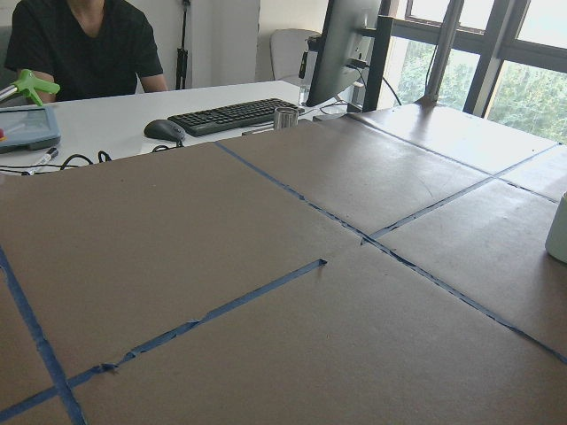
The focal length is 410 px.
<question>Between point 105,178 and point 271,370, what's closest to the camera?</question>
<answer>point 271,370</answer>
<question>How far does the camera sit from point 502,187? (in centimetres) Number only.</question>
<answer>77.5</answer>
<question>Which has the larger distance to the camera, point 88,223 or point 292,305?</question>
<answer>point 88,223</answer>
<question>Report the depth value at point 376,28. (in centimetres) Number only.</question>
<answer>108.7</answer>
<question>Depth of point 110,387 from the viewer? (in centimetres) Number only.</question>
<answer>33.7</answer>
